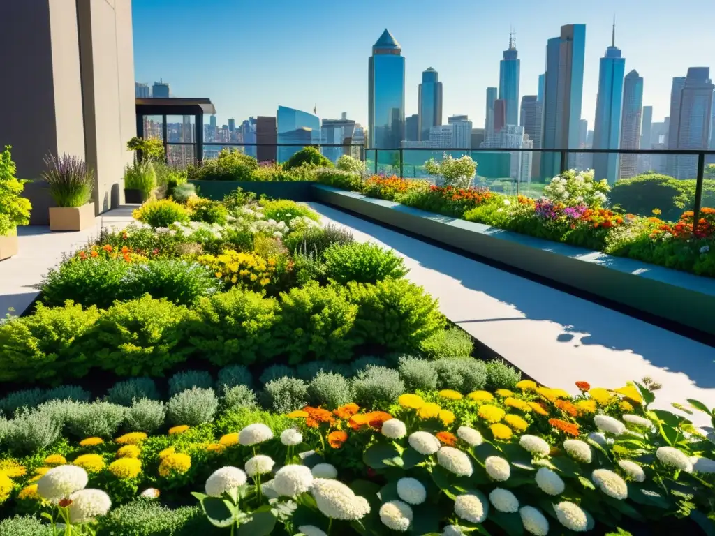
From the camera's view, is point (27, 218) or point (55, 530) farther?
point (27, 218)

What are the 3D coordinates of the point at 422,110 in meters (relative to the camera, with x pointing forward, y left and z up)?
(64.25, -6.86, 16.55)

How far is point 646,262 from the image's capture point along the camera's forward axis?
18.1 ft

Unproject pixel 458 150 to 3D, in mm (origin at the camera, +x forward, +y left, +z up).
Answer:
(10961, -1809, 2109)

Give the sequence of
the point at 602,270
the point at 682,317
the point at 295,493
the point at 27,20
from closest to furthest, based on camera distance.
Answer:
the point at 295,493
the point at 682,317
the point at 602,270
the point at 27,20

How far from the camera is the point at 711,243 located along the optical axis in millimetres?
5113

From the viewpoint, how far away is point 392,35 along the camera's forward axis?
7988cm

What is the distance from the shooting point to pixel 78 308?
3.83 m

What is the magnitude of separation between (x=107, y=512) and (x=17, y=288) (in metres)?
4.13

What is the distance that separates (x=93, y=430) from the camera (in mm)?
2713

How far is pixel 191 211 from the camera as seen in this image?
951cm

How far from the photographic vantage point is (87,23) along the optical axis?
1109 centimetres

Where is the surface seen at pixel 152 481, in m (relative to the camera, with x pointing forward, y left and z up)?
(2.33, 0.78, -0.81)

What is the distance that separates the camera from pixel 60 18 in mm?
10000

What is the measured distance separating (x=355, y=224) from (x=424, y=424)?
891 centimetres

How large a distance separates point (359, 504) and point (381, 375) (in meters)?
1.63

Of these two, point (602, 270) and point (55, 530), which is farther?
point (602, 270)

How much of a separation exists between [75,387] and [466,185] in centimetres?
820

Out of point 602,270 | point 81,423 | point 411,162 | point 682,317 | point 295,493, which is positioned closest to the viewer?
point 295,493

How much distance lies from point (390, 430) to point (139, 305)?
226 centimetres

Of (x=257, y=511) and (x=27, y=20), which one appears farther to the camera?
(x=27, y=20)

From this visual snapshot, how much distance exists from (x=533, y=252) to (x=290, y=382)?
13.1 feet

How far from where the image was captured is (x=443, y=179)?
10.9 meters
